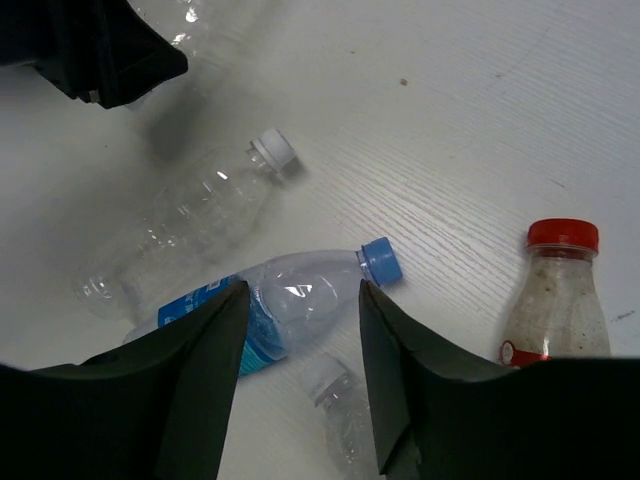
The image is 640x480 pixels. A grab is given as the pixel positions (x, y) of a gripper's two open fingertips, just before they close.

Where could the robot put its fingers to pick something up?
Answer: [[364, 290], [405, 235]]

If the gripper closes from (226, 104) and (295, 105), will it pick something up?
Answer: No

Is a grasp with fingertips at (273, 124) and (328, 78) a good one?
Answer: No

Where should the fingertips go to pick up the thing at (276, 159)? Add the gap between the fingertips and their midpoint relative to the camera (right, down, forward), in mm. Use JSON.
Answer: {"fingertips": [[243, 155], [317, 159]], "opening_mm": 68, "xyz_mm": [-35, -74, 330]}

